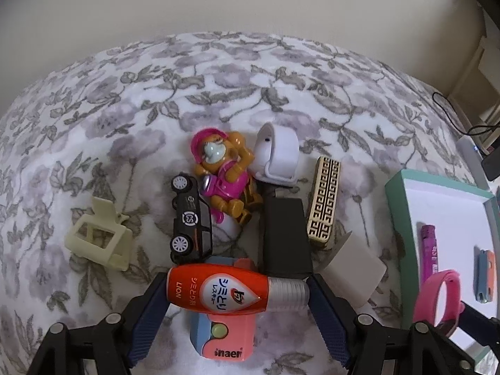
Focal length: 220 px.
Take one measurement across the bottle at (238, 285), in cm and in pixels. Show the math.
Physical size ≈ 2.4 cm
Edge pixels: (235, 314), (240, 267)
Apparent size = √((240 − 235)² + (314 − 267)²) = 47 px
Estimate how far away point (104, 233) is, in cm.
16.4
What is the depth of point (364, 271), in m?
0.128
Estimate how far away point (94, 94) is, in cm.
24.5
